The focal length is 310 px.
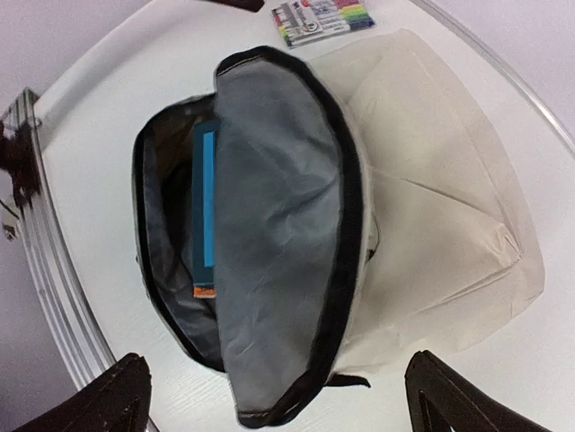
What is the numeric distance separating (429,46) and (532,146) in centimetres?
21.0

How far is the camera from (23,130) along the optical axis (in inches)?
18.91

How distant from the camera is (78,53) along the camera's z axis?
1.731 feet

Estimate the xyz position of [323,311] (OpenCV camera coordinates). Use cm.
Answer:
(2.0, 4.5, 14.1)

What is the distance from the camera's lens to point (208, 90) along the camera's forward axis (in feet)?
1.399

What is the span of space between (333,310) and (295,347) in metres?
0.031

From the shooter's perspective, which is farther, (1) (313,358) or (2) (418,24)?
(2) (418,24)

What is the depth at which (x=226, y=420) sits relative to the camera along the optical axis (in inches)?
12.62

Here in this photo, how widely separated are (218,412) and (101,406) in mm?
325

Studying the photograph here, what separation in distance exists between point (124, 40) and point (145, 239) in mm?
462

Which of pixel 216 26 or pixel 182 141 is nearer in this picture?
pixel 182 141

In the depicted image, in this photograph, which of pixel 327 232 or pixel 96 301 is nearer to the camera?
pixel 327 232

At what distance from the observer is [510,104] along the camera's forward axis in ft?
1.123

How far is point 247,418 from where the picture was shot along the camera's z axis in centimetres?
15.3

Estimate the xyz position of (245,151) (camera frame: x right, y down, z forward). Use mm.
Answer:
(-25, -46, 213)

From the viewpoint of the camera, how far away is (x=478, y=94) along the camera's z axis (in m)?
0.353

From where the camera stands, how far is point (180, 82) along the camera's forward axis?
17.37 inches

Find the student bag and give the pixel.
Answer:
[440, 226]
